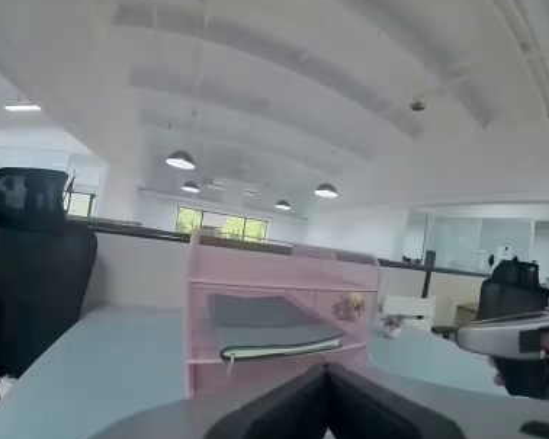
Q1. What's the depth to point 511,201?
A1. Point 511,201 sits about 7.0 feet away.

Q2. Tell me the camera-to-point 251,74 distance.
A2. I'd say 11.3 feet.

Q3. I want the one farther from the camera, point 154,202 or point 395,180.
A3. Point 154,202, it's more distant.

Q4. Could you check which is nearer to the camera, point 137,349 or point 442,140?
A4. Point 137,349 is in front.

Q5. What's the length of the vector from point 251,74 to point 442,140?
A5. approx 11.5 feet

